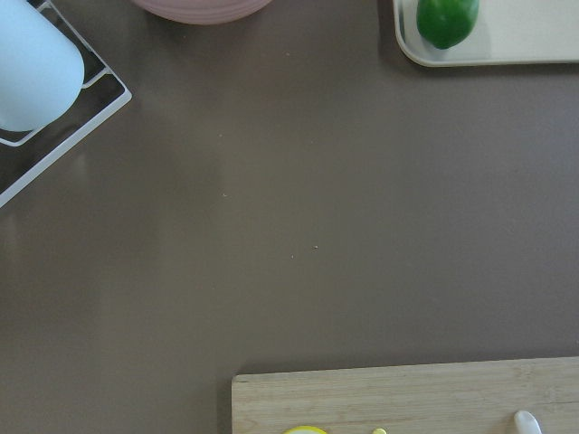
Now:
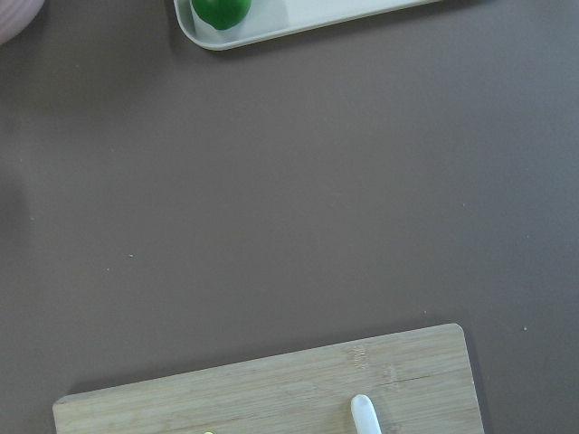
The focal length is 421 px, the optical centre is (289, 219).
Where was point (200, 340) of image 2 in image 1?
[372, 338]
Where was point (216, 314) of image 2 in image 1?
[390, 315]
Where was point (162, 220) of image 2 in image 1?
[350, 217]
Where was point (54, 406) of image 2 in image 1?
[233, 383]
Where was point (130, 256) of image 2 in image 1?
[316, 247]
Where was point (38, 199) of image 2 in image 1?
[233, 177]
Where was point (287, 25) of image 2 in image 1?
[490, 57]
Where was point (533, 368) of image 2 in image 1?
out of view
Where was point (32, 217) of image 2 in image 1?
[224, 193]
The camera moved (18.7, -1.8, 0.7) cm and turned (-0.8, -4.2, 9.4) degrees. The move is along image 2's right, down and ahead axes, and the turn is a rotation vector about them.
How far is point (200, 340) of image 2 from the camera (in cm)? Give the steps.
Same point in image 1: (372, 338)
Lens distortion: small
Corrected for the turn = (372, 338) rotated by (0.8, 4.2, -9.4) degrees = (422, 316)
Disparity in x = 422 − 200 = 222 px
Pixels from centre = 422 − 289 = 133 px
Depth = (focal length × move right − pixels from centre × move ahead) / disparity = (421 × 18.7 − 133 × 0.7) / 222 = (7872.7 − 93.1) / 222 = 7779.6 / 222 = 35.0 cm
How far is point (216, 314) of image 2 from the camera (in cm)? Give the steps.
Same point in image 1: (390, 315)
Lens distortion: small
Corrected for the turn = (390, 315) rotated by (0.8, 4.2, -9.4) degrees = (437, 290)
Disparity in x = 437 − 216 = 221 px
Pixels from centre = 437 − 289 = 148 px
Depth = (focal length × move right − pixels from centre × move ahead) / disparity = (421 × 18.7 − 148 × 0.7) / 221 = (7872.7 − 103.6) / 221 = 7769.1 / 221 = 35.2 cm
